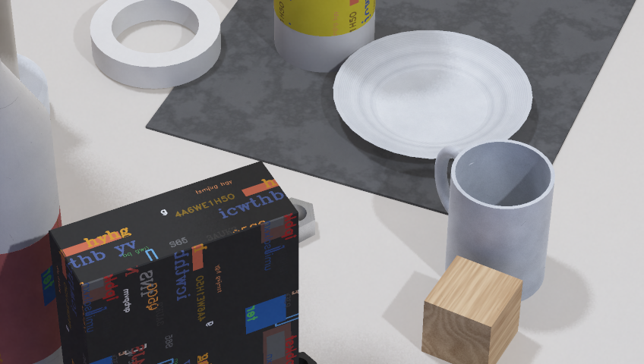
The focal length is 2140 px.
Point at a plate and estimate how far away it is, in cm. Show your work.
Pixel: (431, 92)
Endpoints: (333, 94), (531, 94)
Span in pixels = 531 − 333 = 198 px
Real span ≈ 16.7 cm
Depth = focal length × real span / span in pixels = 2140 × 16.7 / 198 = 180.5 cm
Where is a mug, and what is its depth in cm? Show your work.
Pixel: (497, 227)
Endpoints: (448, 213), (549, 224)
Span in pixels = √((549 − 448)² + (224 − 213)²) = 102 px
Real span ≈ 7.7 cm
Depth = focal length × real span / span in pixels = 2140 × 7.7 / 102 = 161.5 cm
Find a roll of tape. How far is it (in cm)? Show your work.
Pixel: (155, 64)
Endpoints: (91, 44), (220, 44)
Span in pixels = 220 − 91 = 129 px
Real span ≈ 11.1 cm
Depth = focal length × real span / span in pixels = 2140 × 11.1 / 129 = 184.1 cm
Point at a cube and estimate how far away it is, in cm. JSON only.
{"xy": [471, 314], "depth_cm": 156.7}
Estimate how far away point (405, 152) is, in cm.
175.0
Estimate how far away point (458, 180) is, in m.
1.637
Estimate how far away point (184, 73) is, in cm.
183.2
